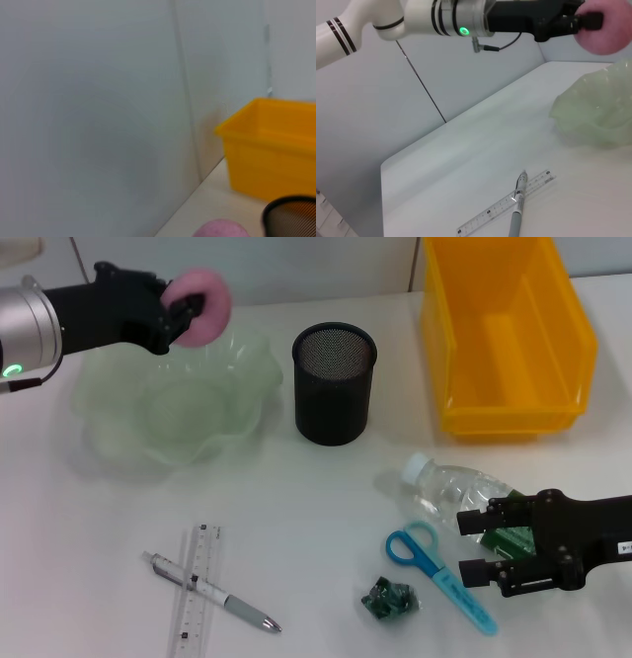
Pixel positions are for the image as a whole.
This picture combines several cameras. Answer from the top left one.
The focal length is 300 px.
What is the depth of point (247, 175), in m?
0.454
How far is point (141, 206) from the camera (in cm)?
40.4
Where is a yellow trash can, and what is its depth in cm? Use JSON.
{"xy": [272, 152], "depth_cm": 40.6}
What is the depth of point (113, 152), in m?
0.353
